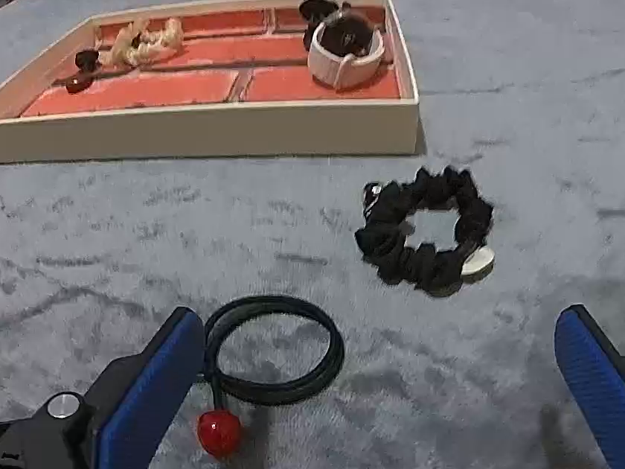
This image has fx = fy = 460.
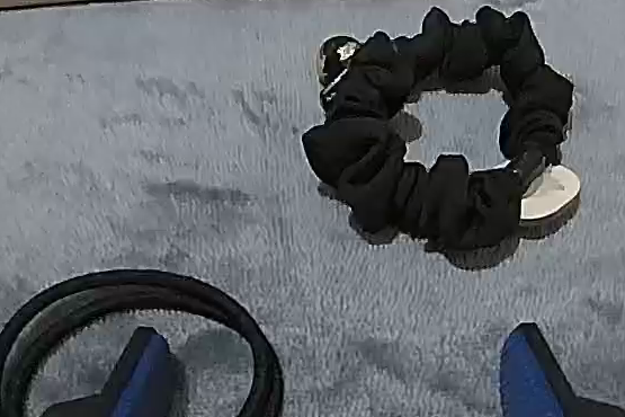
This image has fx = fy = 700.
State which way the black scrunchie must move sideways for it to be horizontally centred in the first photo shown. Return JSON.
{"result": "left"}

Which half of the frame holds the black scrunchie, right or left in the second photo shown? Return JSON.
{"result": "right"}

